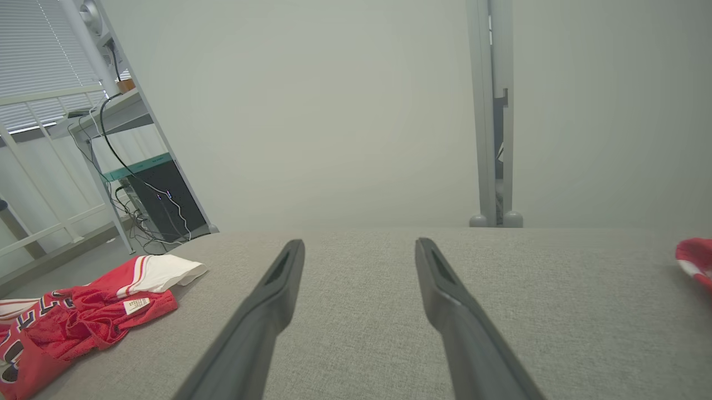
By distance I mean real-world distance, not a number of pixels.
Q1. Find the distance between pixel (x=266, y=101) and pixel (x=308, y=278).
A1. As the crow flies, pixel (x=266, y=101) to pixel (x=308, y=278) is 56.5 cm.

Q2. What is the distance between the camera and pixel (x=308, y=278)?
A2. By my estimate, pixel (x=308, y=278) is 33.8 cm from the camera.

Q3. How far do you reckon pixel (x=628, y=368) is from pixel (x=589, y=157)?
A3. Pixel (x=589, y=157) lies at a distance from pixel (x=628, y=368) of about 48.5 cm.

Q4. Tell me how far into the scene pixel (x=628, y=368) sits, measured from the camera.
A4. The scene depth at pixel (x=628, y=368) is 16.2 cm.

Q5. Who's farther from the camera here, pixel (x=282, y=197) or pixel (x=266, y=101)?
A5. Comparing pixel (x=282, y=197) with pixel (x=266, y=101), the object at greater depth is pixel (x=282, y=197).

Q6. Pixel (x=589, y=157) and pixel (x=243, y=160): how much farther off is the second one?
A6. The additional distance from the camera to pixel (x=243, y=160), beyond pixel (x=589, y=157), is 35.0 cm.

